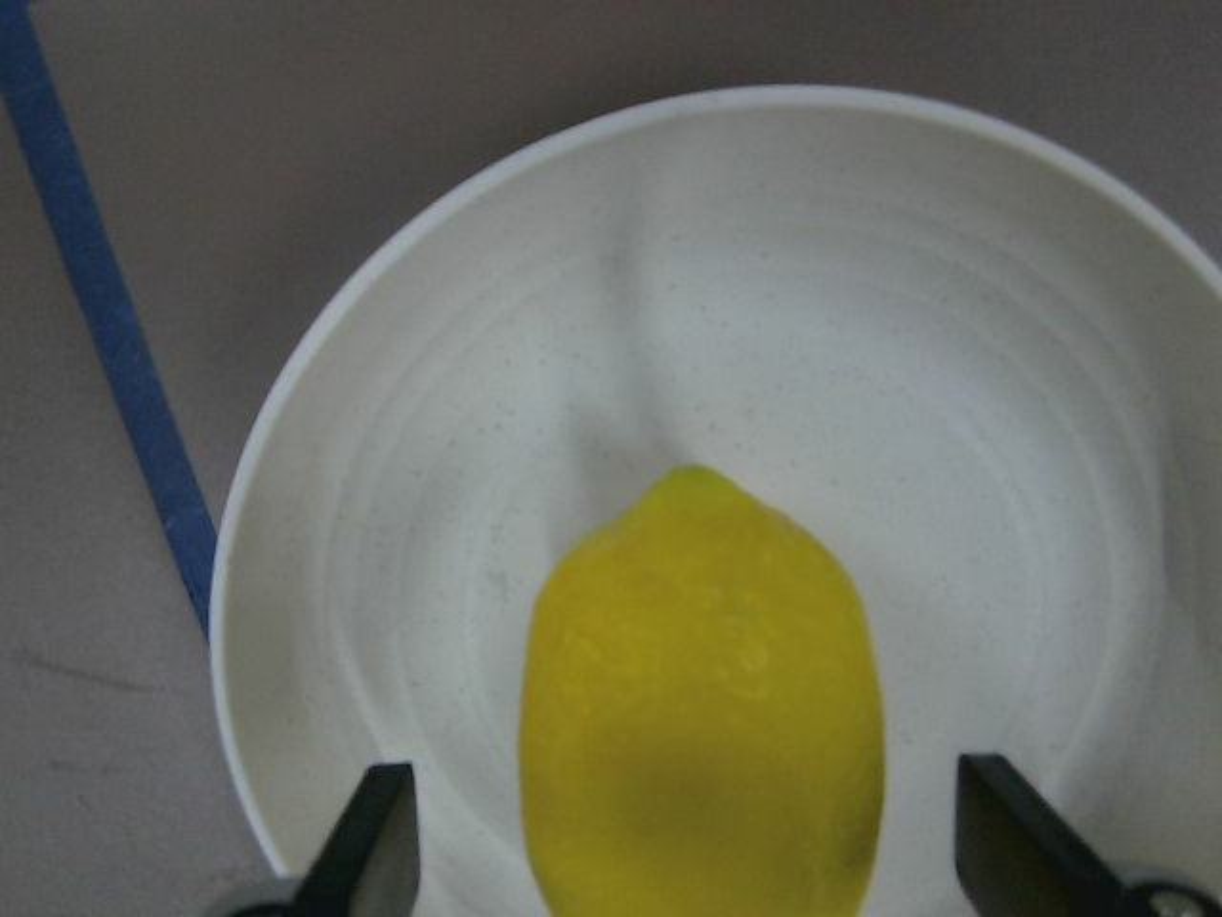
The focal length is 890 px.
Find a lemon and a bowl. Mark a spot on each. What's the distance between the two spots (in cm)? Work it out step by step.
Lemon: at (701, 734), depth ~ 11.9 cm
Bowl: at (881, 306), depth ~ 16.3 cm
Gap across the image ~ 7.5 cm
Depth gap = 16.3 - 11.9 = 4.4 cm
Total distance = sqrt(gap across the image**2 + depth gap**2) = sqrt(7.5**2 + 4.4**2) = 8.7 cm
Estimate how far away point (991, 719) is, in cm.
18.2
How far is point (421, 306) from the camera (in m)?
0.151
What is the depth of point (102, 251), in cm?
16.8
